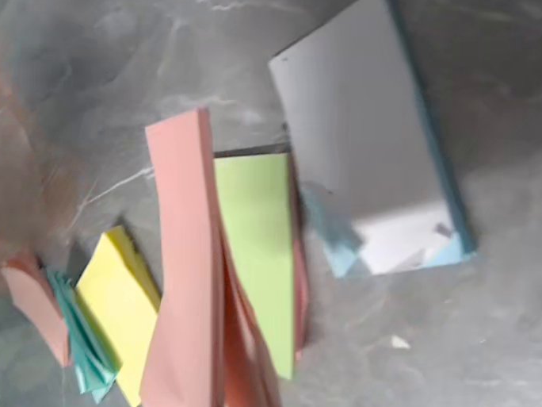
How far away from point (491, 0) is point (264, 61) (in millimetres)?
80

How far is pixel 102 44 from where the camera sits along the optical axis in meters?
0.274

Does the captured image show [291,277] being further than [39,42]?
No

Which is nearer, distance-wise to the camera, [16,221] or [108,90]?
[108,90]

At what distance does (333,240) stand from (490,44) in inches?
3.01

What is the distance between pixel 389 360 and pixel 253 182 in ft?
0.247

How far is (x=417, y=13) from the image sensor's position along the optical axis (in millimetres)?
153

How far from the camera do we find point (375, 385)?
0.622ft

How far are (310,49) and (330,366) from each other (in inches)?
4.15

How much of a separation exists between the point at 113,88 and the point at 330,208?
14.7cm

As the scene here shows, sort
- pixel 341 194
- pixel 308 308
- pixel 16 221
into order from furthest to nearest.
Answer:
pixel 16 221, pixel 308 308, pixel 341 194

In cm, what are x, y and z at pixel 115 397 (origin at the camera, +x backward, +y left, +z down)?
(-34.4, 10.2, 11.7)

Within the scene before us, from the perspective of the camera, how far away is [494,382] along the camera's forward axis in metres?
0.160

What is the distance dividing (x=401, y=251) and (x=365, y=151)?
3.0 cm

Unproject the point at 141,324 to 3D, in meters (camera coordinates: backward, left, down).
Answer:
(-0.283, 0.070, 0.060)

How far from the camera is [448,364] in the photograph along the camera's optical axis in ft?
0.556

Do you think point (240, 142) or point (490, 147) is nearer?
point (490, 147)

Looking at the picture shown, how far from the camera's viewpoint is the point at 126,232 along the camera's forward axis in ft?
0.964

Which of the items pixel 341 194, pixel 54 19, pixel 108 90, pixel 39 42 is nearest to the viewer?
pixel 341 194

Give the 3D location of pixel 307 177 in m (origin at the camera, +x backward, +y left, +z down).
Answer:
(-0.192, -0.012, -0.009)

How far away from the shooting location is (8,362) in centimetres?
51.4

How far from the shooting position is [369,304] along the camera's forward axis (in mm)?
185

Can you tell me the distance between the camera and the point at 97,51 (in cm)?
27.9
